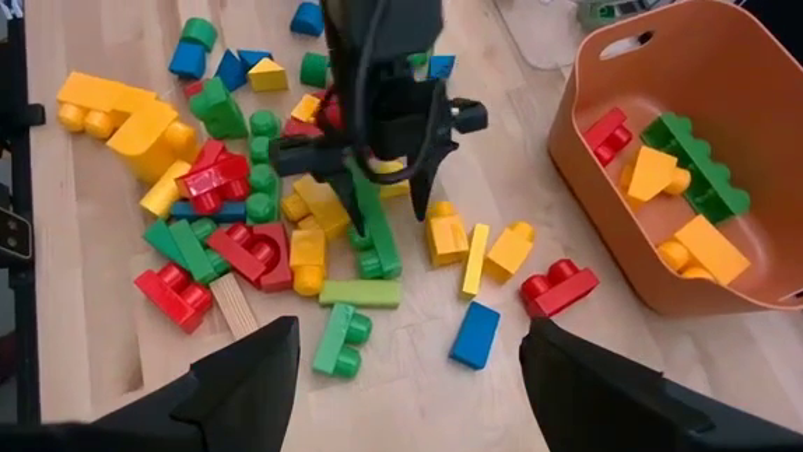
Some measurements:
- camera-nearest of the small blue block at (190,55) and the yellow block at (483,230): the yellow block
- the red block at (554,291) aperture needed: 1.5 inches
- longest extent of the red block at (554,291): 2.6 inches
